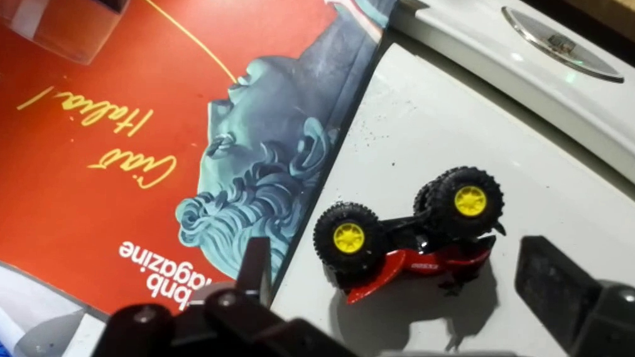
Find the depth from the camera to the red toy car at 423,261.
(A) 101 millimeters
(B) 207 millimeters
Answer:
B
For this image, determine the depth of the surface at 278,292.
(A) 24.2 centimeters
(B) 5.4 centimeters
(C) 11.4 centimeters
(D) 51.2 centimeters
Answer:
A
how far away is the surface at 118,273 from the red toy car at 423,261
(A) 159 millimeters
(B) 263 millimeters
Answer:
A
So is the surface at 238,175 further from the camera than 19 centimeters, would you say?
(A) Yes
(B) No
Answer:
A
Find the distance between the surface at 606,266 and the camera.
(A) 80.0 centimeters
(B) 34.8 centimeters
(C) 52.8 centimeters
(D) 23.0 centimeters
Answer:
D
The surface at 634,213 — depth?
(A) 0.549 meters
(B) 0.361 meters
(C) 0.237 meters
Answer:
C
